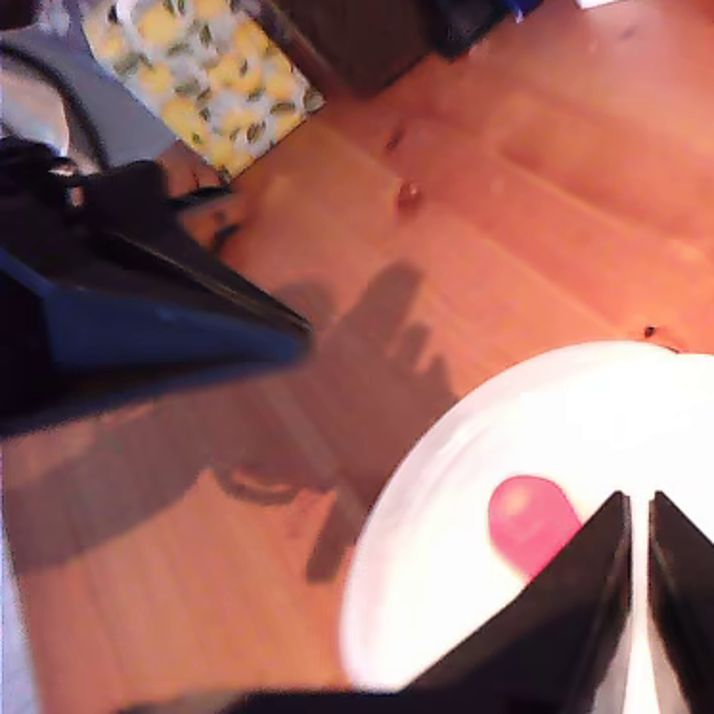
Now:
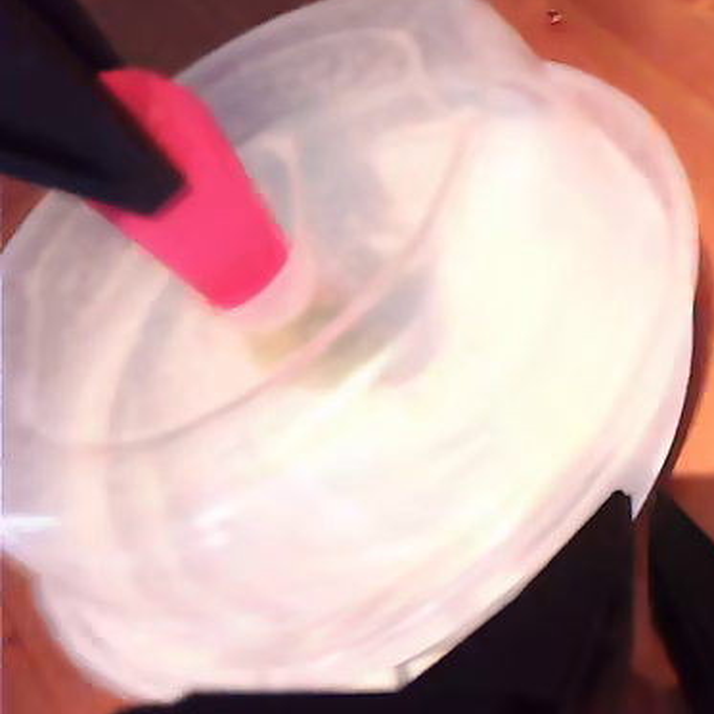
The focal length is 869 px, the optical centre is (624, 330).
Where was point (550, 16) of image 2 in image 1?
out of view
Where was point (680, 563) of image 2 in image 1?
on the gripper
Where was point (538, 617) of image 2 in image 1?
on the gripper
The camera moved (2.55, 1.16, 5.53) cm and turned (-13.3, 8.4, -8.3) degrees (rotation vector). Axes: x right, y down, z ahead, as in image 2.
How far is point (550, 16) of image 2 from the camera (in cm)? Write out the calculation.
Same point in image 1: out of view, so can't triangulate
Estimated depth ≈ 32.7 cm
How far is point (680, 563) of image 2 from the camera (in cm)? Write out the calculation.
Same point in image 1: it moves with the camera, so can't triangulate
Estimated depth ≈ 10.7 cm
